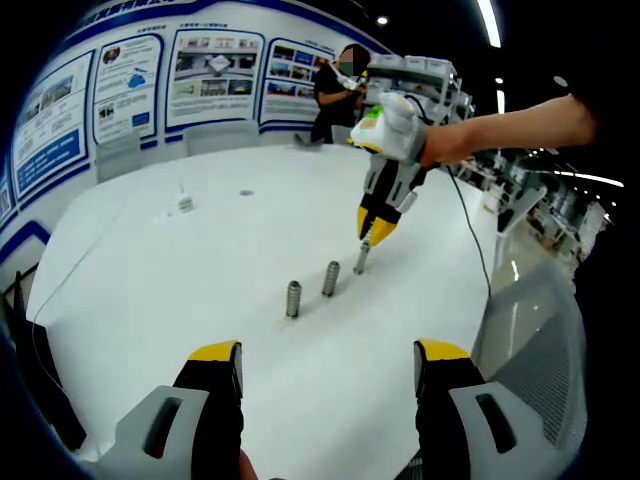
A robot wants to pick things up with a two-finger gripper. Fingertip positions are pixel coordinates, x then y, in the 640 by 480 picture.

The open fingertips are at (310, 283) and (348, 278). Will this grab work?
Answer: Yes

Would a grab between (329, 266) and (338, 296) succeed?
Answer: Yes

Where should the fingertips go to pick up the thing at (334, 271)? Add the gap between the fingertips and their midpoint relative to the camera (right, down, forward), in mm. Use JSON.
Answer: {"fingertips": [[320, 269], [341, 293]], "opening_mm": 50, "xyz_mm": [8, 48, 279]}

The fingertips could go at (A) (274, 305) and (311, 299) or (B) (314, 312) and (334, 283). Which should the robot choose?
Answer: A

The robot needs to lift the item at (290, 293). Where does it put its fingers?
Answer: [[276, 301], [309, 302]]

